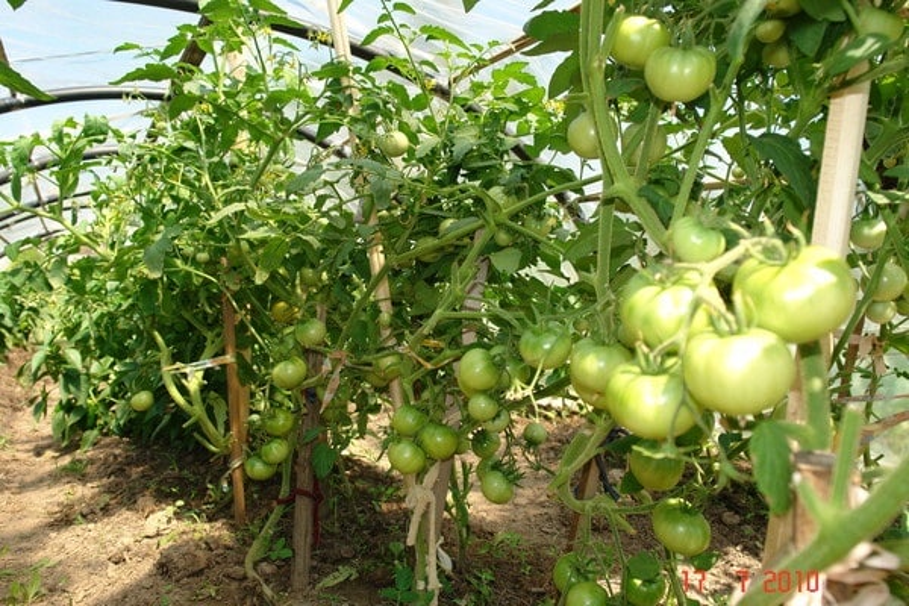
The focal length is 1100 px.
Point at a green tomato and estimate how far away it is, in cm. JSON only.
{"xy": [797, 293], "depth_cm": 68.8}
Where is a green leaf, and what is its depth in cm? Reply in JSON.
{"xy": [771, 465], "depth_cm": 71.1}
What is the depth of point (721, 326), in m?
0.71
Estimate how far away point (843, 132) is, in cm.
83.7
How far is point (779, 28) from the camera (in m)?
0.98
